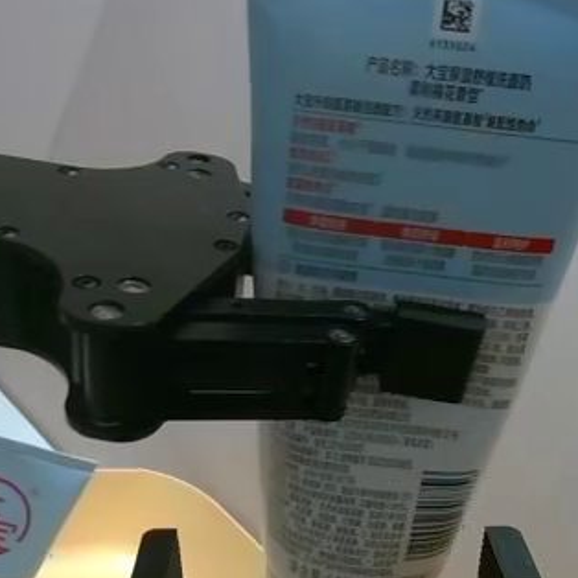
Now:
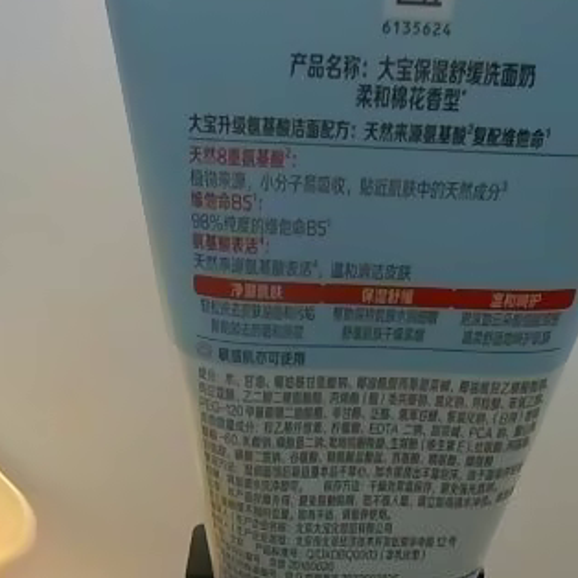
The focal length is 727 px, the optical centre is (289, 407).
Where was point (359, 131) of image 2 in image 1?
moved
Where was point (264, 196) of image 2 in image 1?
moved
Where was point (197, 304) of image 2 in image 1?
moved
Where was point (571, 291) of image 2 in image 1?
on the gripper
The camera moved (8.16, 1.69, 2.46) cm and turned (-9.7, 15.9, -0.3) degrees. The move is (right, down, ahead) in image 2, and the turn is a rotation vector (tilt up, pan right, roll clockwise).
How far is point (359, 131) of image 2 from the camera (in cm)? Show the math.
Same point in image 1: it moved, so can't triangulate
Estimated depth ~ 8.3 cm
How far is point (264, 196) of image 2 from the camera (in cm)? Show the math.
Same point in image 1: it moved, so can't triangulate
Estimated depth ~ 9.0 cm
